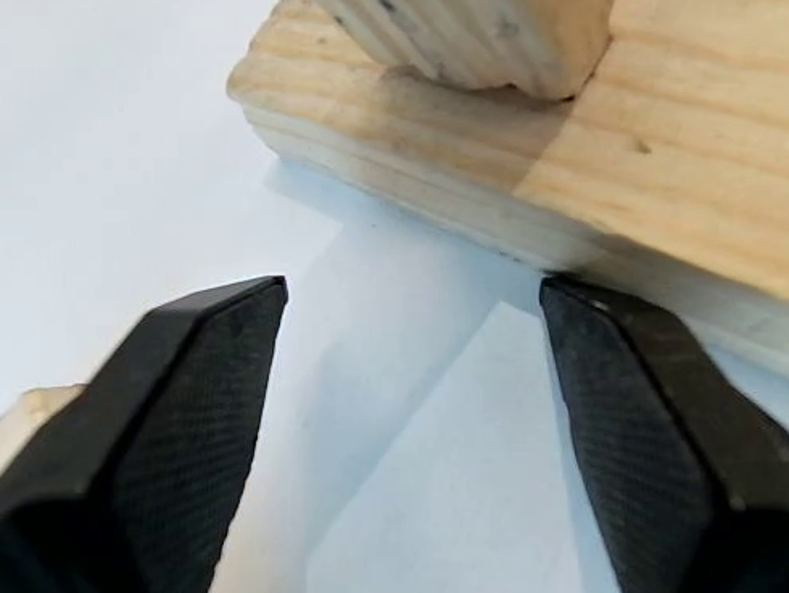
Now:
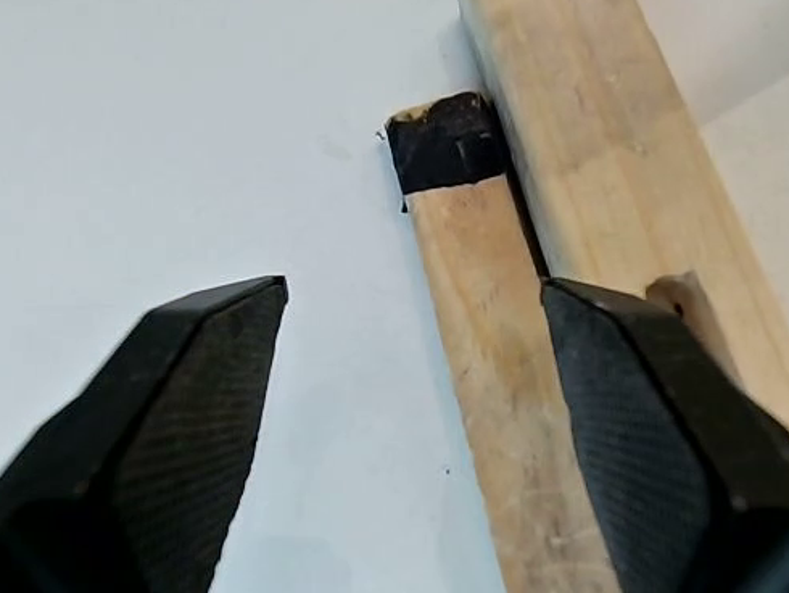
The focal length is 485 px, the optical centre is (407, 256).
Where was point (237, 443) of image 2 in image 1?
on the gripper
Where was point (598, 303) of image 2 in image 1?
on the gripper
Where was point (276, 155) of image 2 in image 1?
out of view
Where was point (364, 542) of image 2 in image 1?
out of view
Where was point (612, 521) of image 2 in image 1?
on the gripper
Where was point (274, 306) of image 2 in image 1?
on the gripper
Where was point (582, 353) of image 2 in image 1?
on the gripper
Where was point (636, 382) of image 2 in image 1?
on the gripper
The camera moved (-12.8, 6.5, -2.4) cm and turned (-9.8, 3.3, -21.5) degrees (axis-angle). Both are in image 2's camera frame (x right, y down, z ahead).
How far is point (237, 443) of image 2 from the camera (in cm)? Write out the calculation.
Match in image 1: it moves with the camera, so can't triangulate
Depth by eye: about 7.8 cm
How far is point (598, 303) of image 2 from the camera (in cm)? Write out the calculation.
Match in image 1: it moves with the camera, so can't triangulate
Depth by eye: about 7.6 cm
